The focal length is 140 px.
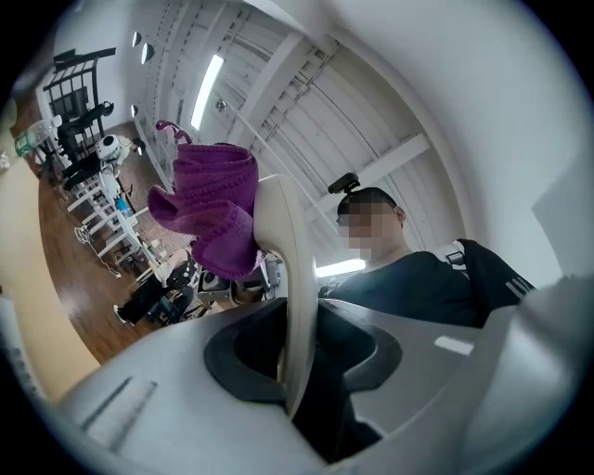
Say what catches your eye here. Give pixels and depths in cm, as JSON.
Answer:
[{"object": "handset", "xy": [301, 277], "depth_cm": 8.7}]

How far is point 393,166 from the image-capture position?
117.4 centimetres

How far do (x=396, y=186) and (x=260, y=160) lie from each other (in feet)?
7.28

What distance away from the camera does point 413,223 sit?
1592 millimetres

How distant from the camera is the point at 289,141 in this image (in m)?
1.85

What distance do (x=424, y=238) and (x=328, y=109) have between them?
218.5 centimetres

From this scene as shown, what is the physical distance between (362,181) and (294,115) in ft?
4.28

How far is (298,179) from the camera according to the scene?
84.55 inches

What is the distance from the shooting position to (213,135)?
249.8cm

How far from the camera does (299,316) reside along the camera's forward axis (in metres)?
0.08

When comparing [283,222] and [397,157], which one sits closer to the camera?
[283,222]

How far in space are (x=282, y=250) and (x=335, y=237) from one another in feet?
8.19

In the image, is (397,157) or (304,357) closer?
(304,357)

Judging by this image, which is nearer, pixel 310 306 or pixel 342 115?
pixel 310 306

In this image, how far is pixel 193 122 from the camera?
1.72 m

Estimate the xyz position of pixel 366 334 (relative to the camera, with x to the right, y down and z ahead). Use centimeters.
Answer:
(3.2, 4.8, 5.3)

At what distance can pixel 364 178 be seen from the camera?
1398mm

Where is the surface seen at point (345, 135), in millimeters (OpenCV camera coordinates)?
(582, -1200, 1481)
